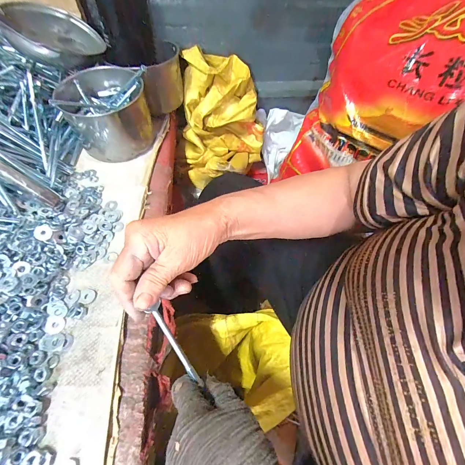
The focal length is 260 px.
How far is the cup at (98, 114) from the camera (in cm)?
45.2
